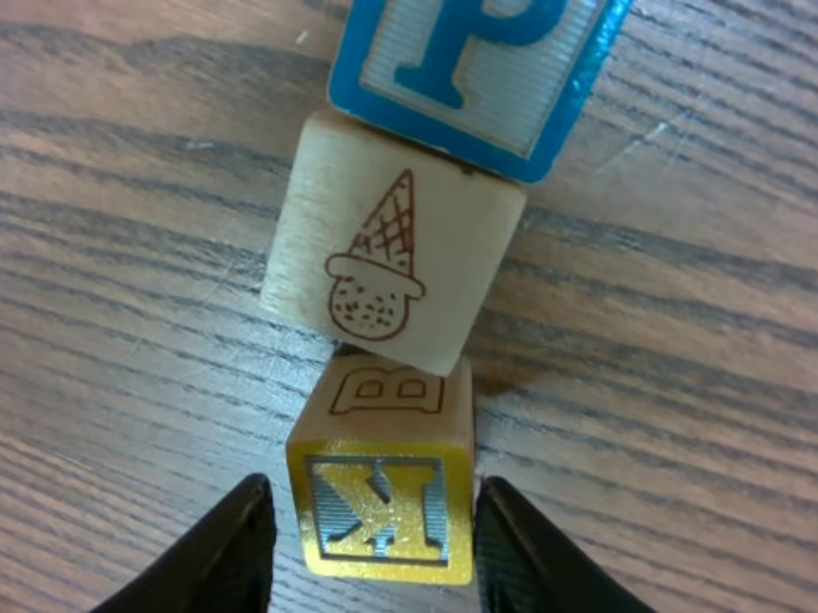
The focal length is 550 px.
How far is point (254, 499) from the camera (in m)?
0.083
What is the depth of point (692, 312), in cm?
10.1
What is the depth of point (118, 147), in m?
0.108
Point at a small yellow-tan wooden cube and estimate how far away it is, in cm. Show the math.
Position in the image: (397, 222)
Endpoints: (283, 205), (487, 285)
Apparent span = √((487 - 283)² + (285 - 205)²) = 219 px
Physical span ≈ 3.0 cm
Distance from the camera = focal length · physical span / apparent span = 550 · 3.0 / 219 = 7.5 cm
